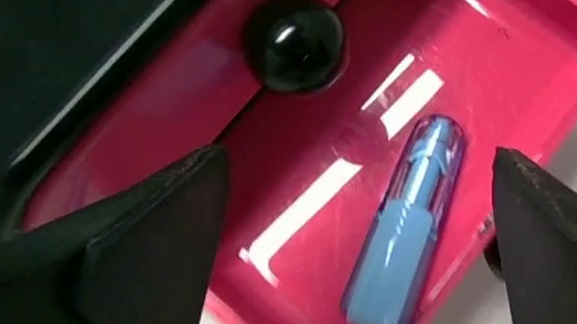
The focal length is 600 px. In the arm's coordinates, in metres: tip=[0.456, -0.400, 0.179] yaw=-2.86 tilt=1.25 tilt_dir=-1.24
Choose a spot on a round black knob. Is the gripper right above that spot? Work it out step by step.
Round black knob: pixel (293, 34)
Going straight down, the gripper lands at: (395, 212)
Error right in the picture ~ -0.018 m
Error up in the picture ~ 0.035 m
Picture right, in the arm's axes = (cos(yaw), sin(yaw)) = (cos(-2.86), sin(-2.86)) = (-0.961, -0.278)
Picture up, in the arm's axes = (-sin(yaw), cos(yaw)) = (0.278, -0.961)
Move = error right * picture right + error up * picture up = -0.018 * (-0.961, -0.278) + 0.035 * (0.278, -0.961) = (0.027, -0.029) m
New position = tip + move = (0.456, -0.400) + (0.027, -0.029) = (0.483, -0.429) m
Length of the move = sqrt(0.027**2 + (-0.029)**2) = 0.040 m
Lined up (within 0.02 m)? 0.040 >= 0.02, so no
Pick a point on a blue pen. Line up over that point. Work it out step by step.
Blue pen: pixel (387, 279)
Going straight down, the gripper lands at: (395, 212)
Error right in the picture ~ -0.003 m
Error up in the picture ~ -0.024 m
Picture right, in the arm's axes = (cos(yaw), sin(yaw)) = (cos(-2.86), sin(-2.86)) = (-0.961, -0.278)
Picture up, in the arm's axes = (-sin(yaw), cos(yaw)) = (0.278, -0.961)
Move = error right * picture right + error up * picture up = -0.003 * (-0.961, -0.278) + (-0.024) * (0.278, -0.961) = (-0.004, 0.024) m
New position = tip + move = (0.456, -0.400) + (-0.004, 0.024) = (0.452, -0.376) m
Length of the move = sqrt((-0.004)**2 + 0.024**2) = 0.024 m
Lined up already (within 0.02 m)? 0.024 >= 0.02, so no
